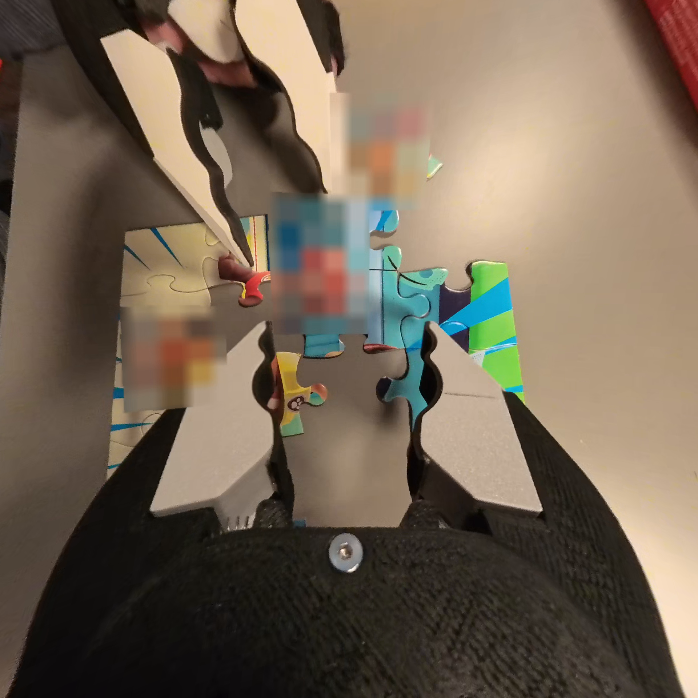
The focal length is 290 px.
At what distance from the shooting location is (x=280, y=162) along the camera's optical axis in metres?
0.188

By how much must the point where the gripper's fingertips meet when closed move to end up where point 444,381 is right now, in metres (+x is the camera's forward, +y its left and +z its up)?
(-0.059, -0.031, -0.024)

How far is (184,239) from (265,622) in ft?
0.671

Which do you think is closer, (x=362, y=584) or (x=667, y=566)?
(x=362, y=584)

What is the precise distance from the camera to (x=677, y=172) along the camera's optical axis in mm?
160

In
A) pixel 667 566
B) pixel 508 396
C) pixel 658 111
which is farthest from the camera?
pixel 658 111

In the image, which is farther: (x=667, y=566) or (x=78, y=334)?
(x=78, y=334)

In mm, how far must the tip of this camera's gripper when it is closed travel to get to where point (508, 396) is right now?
85

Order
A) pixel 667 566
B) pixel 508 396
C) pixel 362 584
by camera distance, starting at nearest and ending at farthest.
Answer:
pixel 362 584 < pixel 508 396 < pixel 667 566

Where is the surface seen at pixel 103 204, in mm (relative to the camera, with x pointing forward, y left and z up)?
(198, 166, 98)

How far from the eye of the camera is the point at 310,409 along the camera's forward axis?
16.4cm

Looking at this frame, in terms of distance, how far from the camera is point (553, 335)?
15.6 cm

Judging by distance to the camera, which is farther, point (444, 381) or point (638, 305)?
point (638, 305)

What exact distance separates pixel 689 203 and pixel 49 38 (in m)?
0.433

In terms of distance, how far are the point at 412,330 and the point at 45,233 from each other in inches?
10.04

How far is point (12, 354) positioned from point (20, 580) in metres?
0.134

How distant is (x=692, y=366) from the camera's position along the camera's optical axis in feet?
0.480

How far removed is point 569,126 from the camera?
17.1 centimetres

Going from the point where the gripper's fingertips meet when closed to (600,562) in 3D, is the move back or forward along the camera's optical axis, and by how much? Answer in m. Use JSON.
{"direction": "back", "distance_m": 0.101}

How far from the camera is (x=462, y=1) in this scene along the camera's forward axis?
190 millimetres

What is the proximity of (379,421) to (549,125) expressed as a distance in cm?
19.9

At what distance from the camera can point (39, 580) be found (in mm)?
166

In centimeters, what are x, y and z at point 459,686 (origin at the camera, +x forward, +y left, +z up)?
(3.7, -1.4, -4.3)

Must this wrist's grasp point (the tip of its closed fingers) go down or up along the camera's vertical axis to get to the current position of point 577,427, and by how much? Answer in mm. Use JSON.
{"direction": "down", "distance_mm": 53}

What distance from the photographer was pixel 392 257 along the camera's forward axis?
0.171 m

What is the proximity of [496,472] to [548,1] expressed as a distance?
286mm

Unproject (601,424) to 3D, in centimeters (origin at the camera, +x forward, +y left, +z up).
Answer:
(14.7, -12.7, -3.8)
